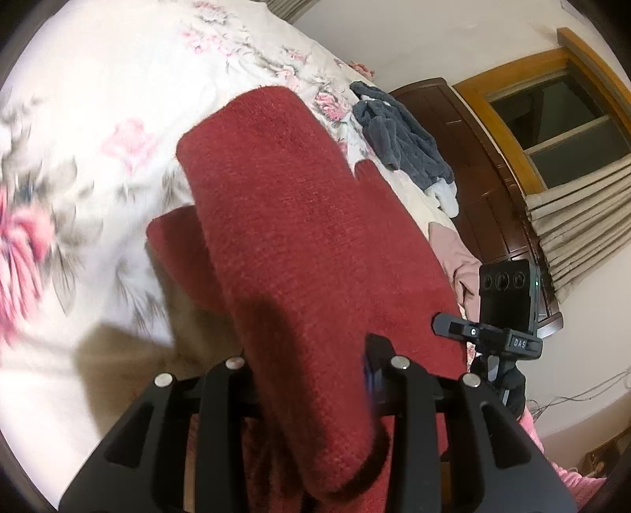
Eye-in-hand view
est. distance the point at (x=454, y=175) to the dark wooden headboard at (x=473, y=158) - 7.6 inches
depth of the point at (x=497, y=171) - 39.4 inches
the point at (x=180, y=374) camera range - 5.3 inches
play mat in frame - nope
the dark blue garment z distance from camera - 30.7 inches
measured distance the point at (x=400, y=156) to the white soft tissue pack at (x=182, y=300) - not in this picture
